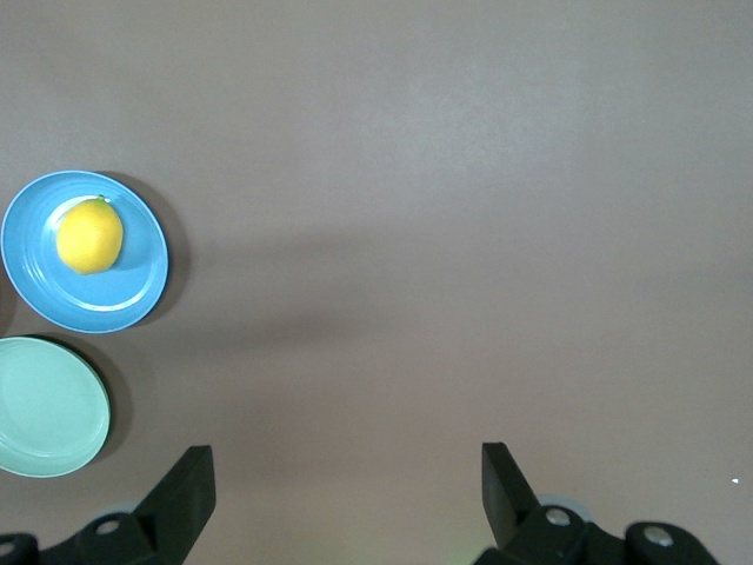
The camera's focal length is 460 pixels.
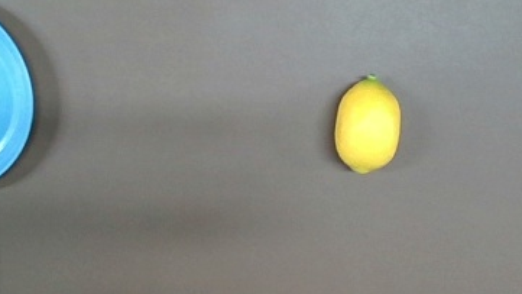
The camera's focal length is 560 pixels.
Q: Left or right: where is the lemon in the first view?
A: left
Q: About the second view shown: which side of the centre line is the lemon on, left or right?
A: right
